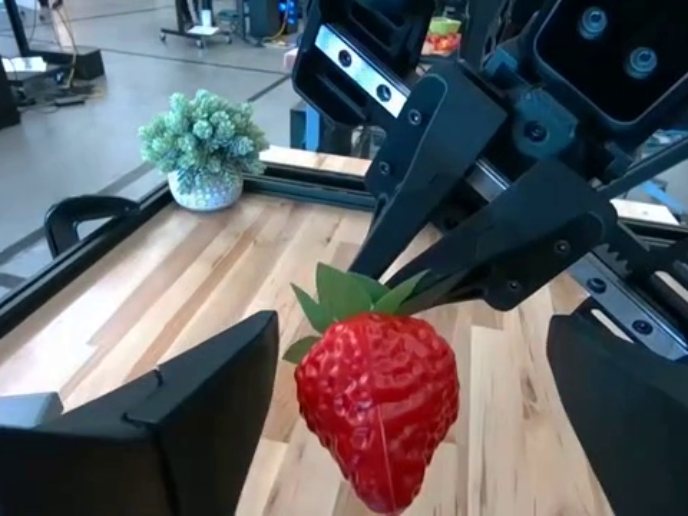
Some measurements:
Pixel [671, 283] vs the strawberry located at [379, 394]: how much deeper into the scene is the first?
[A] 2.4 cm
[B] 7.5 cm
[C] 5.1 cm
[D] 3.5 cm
B
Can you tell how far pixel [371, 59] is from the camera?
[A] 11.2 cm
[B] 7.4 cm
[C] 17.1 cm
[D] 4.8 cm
C
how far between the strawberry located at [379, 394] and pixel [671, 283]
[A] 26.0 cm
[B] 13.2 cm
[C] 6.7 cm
B
